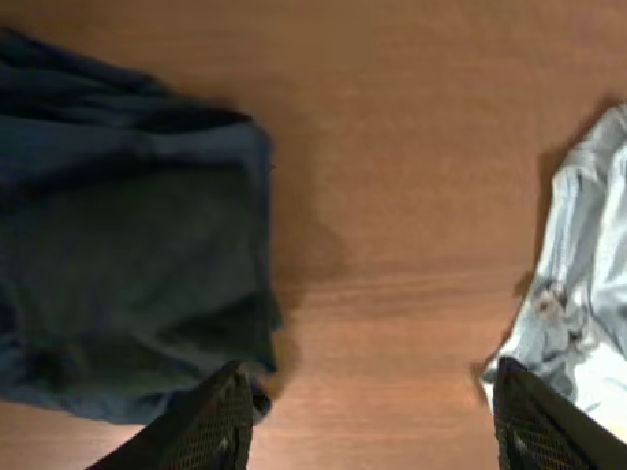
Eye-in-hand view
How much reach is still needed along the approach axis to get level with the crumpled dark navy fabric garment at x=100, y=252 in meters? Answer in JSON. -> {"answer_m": 0.172}
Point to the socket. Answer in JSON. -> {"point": null}
